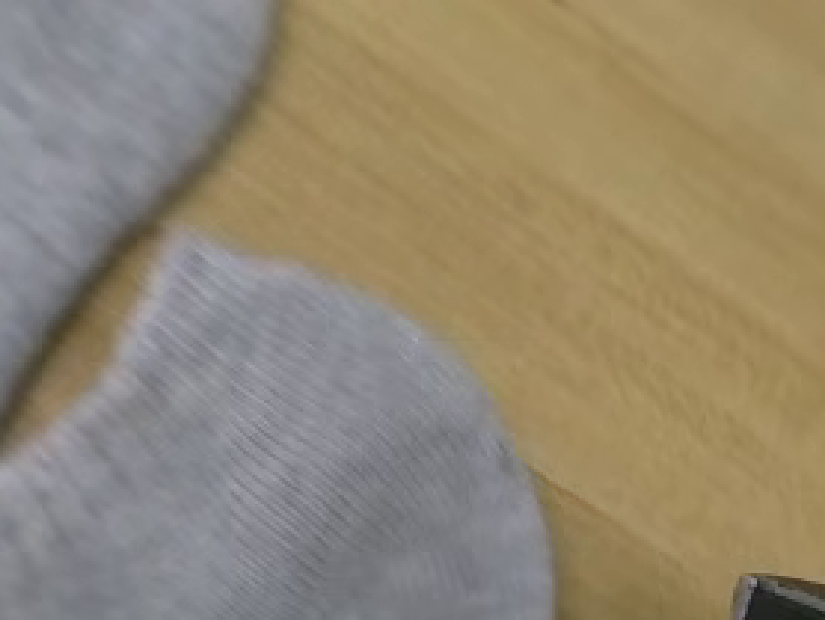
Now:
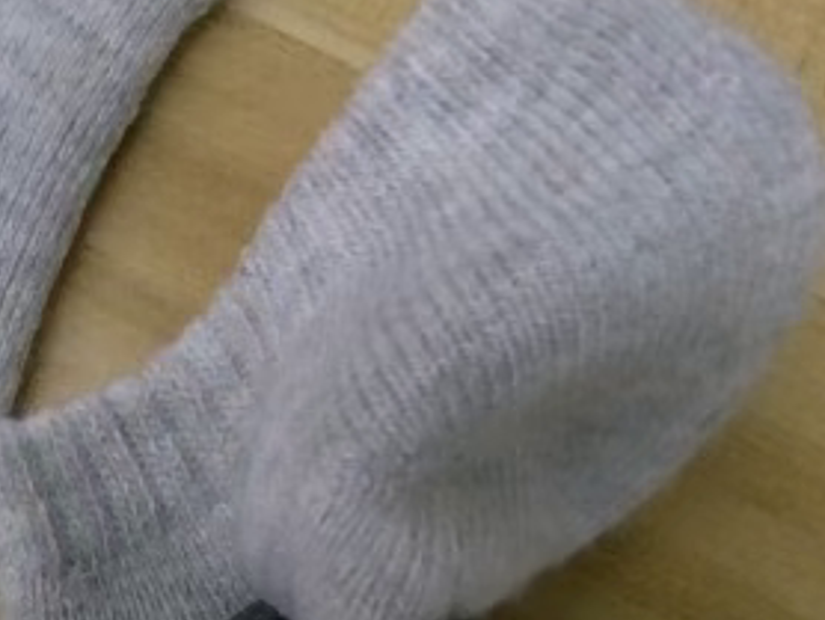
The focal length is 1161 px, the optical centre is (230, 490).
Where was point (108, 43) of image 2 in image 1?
[57, 250]
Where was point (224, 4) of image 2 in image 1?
[155, 224]
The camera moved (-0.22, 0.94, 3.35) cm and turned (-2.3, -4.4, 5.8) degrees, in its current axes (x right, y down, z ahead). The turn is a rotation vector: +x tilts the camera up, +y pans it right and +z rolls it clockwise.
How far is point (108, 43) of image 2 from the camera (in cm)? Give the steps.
In image 1: (57, 250)
Lens distortion: small
With the camera's turn undone = (57, 250) rotated by (2.3, 4.4, -5.8) degrees = (120, 218)
Disparity in y = 218 − 43 = 175 px
Pixels from centre = 218 − 490 = -272 px
Depth = (focal length × move down − pixels from centre × move ahead) / disparity = (1161 × 0.94 − (-272) × 3.35) / 175 = (1091.34 − (-911.2)) / 175 = 2002.54 / 175 = 11.4 cm
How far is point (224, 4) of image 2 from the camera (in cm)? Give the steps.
In image 1: (155, 224)
Lens distortion: small
With the camera's turn undone = (155, 224) rotated by (2.3, 4.4, -5.8) degrees = (215, 180)
Disparity in y = 180 − 4 = 176 px
Pixels from centre = 180 − 490 = -310 px
Depth = (focal length × move down − pixels from centre × move ahead) / disparity = (1161 × 0.94 − (-310) × 3.35) / 176 = (1091.34 − (-1038.5)) / 176 = 2129.84 / 176 = 12.1 cm
